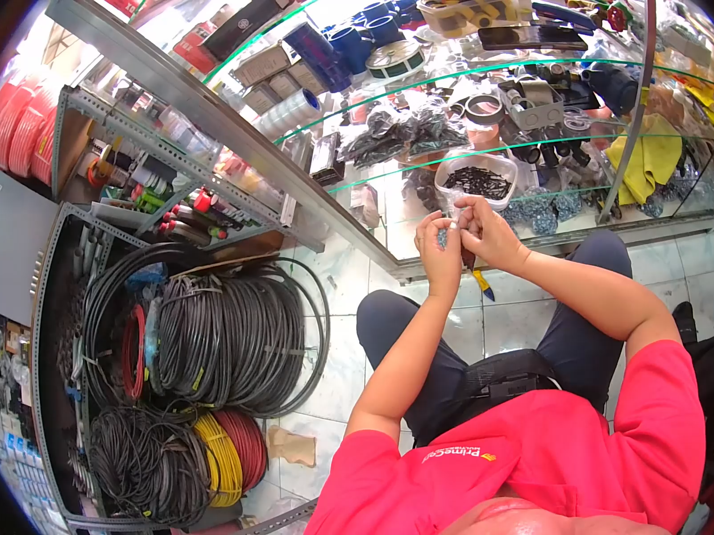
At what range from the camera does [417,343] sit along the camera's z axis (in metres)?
0.371

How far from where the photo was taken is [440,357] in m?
0.451

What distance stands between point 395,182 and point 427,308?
25.62 inches

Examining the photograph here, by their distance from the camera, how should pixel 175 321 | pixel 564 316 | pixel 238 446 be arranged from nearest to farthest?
pixel 564 316 → pixel 175 321 → pixel 238 446

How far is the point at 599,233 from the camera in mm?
302

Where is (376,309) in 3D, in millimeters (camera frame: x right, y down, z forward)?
(34, 74, 476)

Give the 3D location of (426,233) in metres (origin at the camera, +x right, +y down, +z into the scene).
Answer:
(0.108, -0.053, 0.418)

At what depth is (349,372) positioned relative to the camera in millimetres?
964

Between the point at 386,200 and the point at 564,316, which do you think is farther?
the point at 386,200

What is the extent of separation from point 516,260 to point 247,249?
1273 mm

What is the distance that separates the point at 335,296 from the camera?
1111 mm

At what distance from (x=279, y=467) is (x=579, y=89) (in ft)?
5.424

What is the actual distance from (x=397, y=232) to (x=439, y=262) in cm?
51.3

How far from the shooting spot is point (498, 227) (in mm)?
344

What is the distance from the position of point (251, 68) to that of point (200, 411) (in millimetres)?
1196

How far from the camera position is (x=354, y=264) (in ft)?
3.646

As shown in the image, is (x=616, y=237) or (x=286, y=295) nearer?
(x=616, y=237)

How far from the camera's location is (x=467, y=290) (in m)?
0.838

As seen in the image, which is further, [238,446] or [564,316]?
[238,446]

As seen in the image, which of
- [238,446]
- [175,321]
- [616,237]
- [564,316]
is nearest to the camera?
[616,237]

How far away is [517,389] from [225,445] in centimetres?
108.2

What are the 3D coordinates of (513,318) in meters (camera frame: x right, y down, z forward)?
(0.487, 0.159, 0.745)

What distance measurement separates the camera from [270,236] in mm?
1325
